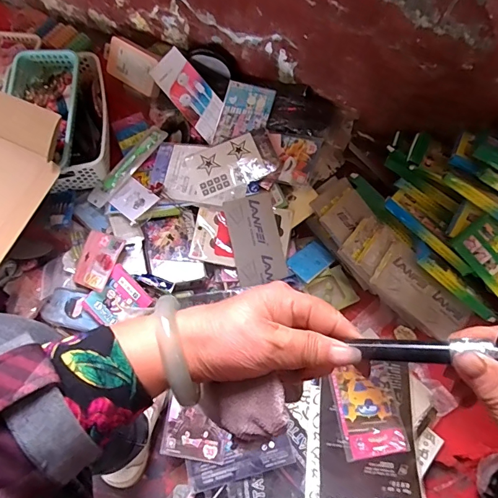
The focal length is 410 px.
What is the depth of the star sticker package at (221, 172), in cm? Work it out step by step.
Edge pixels: (163, 184), (278, 162)
Actual span ≈ 22.6 cm
Apparent span = √((278 − 163)² + (184 − 162)²) = 117 px
Distance from the camera = focal length × actual span ÷ apparent span = 410 × 22.6 ÷ 117 = 79.2 cm
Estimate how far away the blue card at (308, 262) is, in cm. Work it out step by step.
Edge pixels: (294, 274), (326, 249)
Actual span ≈ 7.6 cm
Apparent span = √((326 − 294)² + (274 − 249)²) = 41 px
Distance from the camera = focal length × actual span ÷ apparent span = 410 × 7.6 ÷ 41 = 76.0 cm
